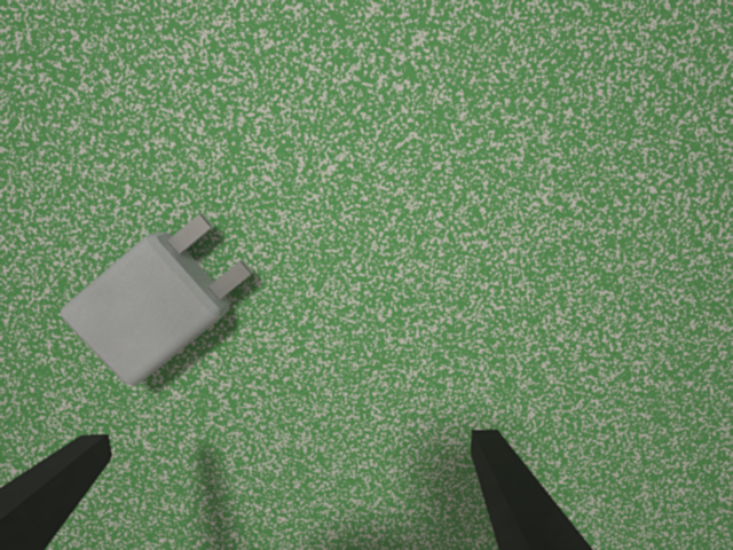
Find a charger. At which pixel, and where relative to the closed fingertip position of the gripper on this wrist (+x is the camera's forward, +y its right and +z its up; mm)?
(151, 303), offset (38, -56, 37)

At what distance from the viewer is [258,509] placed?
0.676 feet

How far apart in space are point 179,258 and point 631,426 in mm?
196

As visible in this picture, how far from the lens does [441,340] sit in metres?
0.191

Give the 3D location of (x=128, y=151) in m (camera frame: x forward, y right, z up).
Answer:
(0.175, -0.089, 0.046)

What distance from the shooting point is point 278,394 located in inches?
7.69

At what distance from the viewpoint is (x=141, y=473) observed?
20.2cm

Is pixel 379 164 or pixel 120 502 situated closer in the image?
pixel 379 164

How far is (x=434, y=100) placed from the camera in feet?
0.564

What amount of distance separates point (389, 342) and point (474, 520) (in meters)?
0.092

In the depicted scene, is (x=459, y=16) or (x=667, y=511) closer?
(x=459, y=16)

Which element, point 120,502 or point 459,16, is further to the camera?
point 120,502

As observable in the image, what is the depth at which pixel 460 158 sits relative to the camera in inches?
6.94

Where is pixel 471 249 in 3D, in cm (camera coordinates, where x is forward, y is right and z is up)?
(18.3, 4.1, 1.0)

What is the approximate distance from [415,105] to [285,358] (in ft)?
0.363

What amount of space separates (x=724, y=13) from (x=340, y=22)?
136 millimetres

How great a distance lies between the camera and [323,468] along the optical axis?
0.663 ft

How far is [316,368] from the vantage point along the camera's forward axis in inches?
7.60
